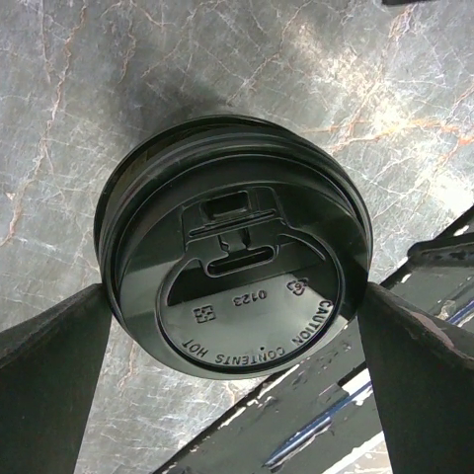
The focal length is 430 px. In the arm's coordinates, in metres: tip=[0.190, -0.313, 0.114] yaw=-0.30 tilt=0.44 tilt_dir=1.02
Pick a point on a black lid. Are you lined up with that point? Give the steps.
Black lid: pixel (235, 272)
Where the gripper would land: (232, 291)
Error right in the image ≈ 0.000 m
Error up in the image ≈ 0.018 m
Image right, in the arm's axes = (cos(yaw), sin(yaw)) = (cos(-0.30), sin(-0.30)) = (0.955, -0.296)
Image up, in the arm's axes = (-sin(yaw), cos(yaw)) = (0.296, 0.955)
Move = error right · image right + error up · image up = 0.000 · (0.955, -0.296) + 0.018 · (0.296, 0.955) = (0.005, 0.017) m
Goal = tip + move = (0.190, -0.313) + (0.005, 0.017) = (0.195, -0.296) m
Distance to move = √(0.005² + 0.017²) = 0.018 m
Lined up (within 0.02 m)? 0.018 < 0.02, so yes
